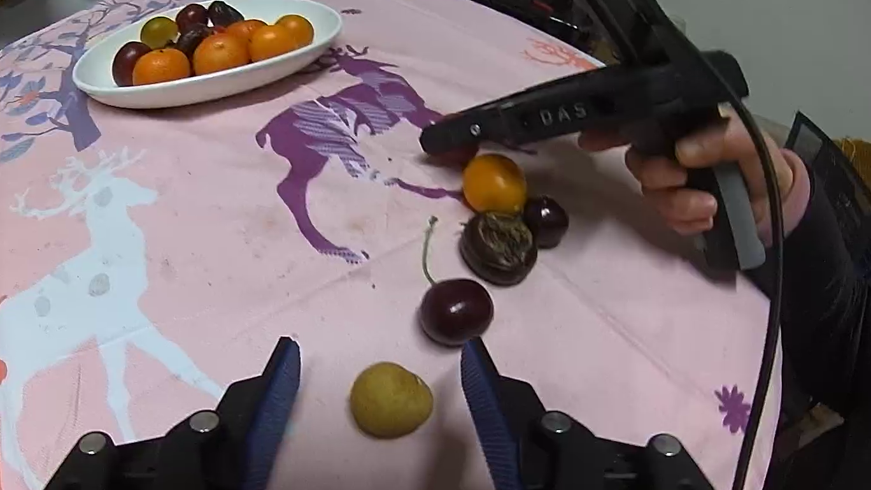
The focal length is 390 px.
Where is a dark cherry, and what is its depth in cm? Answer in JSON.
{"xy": [456, 309], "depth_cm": 14.6}
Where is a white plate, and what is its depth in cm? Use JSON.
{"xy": [92, 74], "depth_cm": 25.9}
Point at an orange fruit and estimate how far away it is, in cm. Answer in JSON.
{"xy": [492, 180], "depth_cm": 19.6}
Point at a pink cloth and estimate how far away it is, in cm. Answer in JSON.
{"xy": [153, 252], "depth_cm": 17.1}
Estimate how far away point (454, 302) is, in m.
0.147
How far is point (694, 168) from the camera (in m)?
0.152
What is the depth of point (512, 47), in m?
0.399
